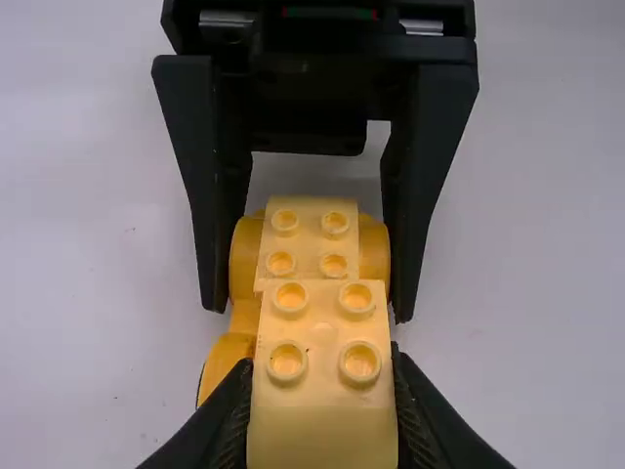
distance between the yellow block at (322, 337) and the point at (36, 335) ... 0.126 m
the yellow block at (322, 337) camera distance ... 0.092 m
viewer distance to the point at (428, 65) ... 0.111 m
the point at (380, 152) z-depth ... 0.206 m
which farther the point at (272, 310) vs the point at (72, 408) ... The point at (72, 408)
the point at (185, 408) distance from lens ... 0.132 m
